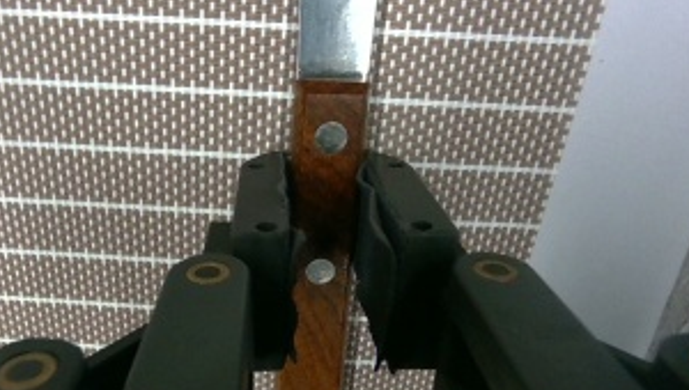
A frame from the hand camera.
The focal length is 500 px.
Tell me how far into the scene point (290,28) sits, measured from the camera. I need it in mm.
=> Depth: 91 mm.
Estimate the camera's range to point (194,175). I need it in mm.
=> The camera is 98 mm from point (194,175).
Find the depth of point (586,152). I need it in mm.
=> Looks like 103 mm.
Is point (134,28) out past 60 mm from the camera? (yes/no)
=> Yes
